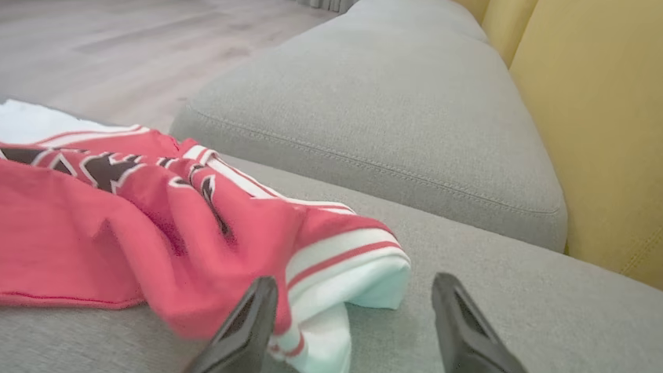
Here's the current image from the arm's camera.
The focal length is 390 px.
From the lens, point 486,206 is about 0.470 m away.
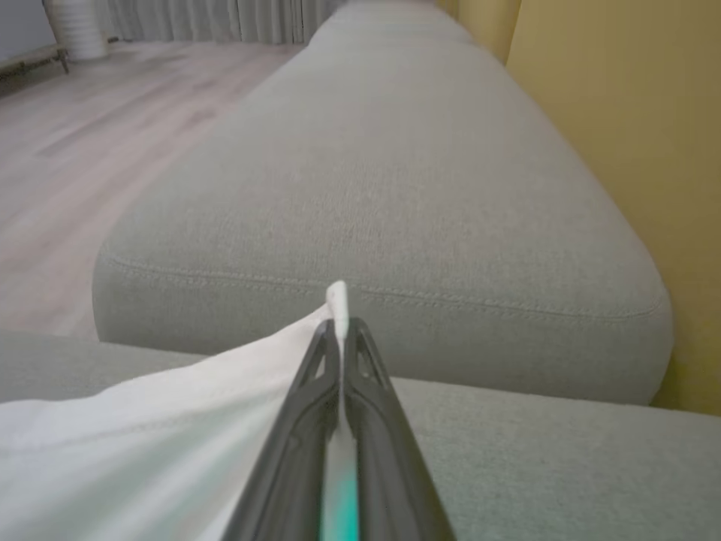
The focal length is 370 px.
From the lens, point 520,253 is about 0.322 m away.
